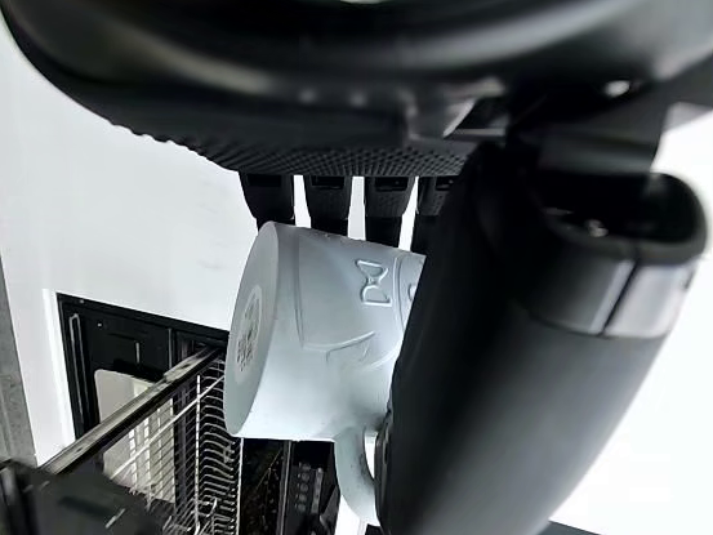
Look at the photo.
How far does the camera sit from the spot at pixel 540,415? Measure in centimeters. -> Looks like 4.8 cm.
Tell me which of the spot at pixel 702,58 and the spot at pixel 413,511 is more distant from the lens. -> The spot at pixel 413,511 sits farther back.
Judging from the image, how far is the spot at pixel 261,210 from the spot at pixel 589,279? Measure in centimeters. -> That's roughly 11.1 cm.
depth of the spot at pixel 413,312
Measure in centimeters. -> Maybe 6.2 cm.
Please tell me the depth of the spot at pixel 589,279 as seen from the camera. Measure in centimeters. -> Around 4.0 cm.
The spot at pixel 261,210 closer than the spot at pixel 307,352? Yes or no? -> No.
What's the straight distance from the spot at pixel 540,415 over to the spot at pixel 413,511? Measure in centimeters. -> Best guess: 3.2 cm.
